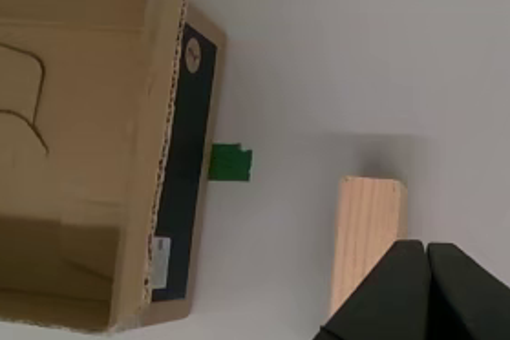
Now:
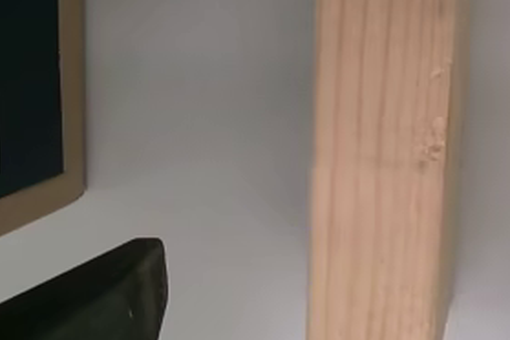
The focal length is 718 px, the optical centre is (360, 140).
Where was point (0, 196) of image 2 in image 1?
[166, 300]
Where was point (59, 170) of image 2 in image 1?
[183, 295]
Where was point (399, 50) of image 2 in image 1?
[373, 227]
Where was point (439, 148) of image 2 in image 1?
hidden
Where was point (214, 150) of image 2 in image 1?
[269, 289]
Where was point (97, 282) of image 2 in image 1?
on the gripper
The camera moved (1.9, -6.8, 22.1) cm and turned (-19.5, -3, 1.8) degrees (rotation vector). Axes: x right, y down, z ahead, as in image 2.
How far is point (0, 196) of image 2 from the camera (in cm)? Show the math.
Same point in image 1: (166, 300)
Lens distortion: small
Corrected for the turn = (166, 300) rotated by (19.5, 3, -1.8) degrees = (210, 57)
Disparity in x = 210 - 0 = 210 px
Pixels from centre = 210 - 360 = -150 px
Depth = (focal length · move right - pixels from centre · move ahead) / disparity = (718 · 1.9 - (-150) · 22.1) / 210 = (1364.2 - (-3315)) / 210 = 4679.2 / 210 = 22.3 cm
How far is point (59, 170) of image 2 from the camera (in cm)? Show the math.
Same point in image 1: (183, 295)
Lens distortion: small
Corrected for the turn = (183, 295) rotated by (19.5, 3, -1.8) degrees = (226, 52)
Disparity in x = 226 - 59 = 167 px
Pixels from centre = 226 - 360 = -134 px
Depth = (focal length · move right - pixels from centre · move ahead) / disparity = (718 · 1.9 - (-134) · 22.1) / 167 = (1364.2 - (-2961.4)) / 167 = 4325.6 / 167 = 25.9 cm
